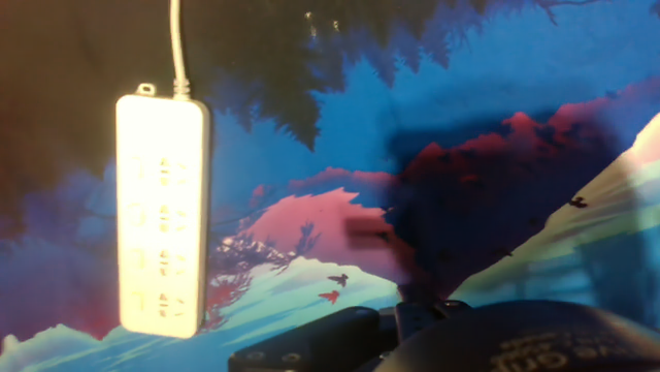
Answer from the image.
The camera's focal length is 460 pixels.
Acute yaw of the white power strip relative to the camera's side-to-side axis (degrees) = 84°
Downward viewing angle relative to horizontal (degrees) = 75°
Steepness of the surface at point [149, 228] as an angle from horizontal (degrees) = 0°
